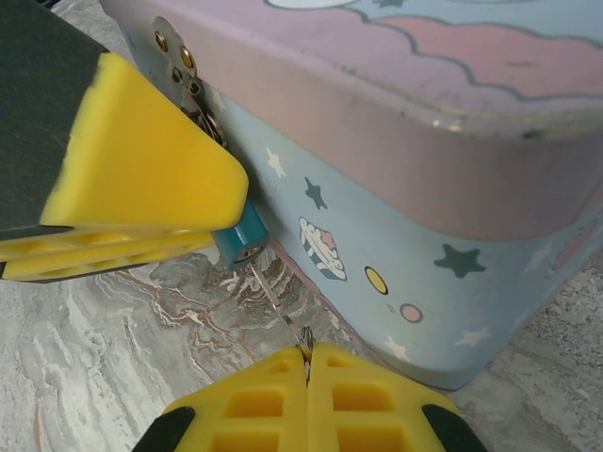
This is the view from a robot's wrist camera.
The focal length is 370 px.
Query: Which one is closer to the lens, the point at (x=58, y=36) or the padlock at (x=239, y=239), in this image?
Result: the point at (x=58, y=36)
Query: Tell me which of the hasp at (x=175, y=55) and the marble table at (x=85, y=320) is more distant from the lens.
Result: the marble table
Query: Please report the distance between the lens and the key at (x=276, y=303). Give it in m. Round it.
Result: 0.16 metres
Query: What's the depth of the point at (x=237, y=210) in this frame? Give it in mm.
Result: 83 millimetres
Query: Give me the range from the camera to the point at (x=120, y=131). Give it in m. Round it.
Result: 0.06 metres
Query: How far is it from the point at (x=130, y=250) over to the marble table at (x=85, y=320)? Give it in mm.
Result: 127 millimetres
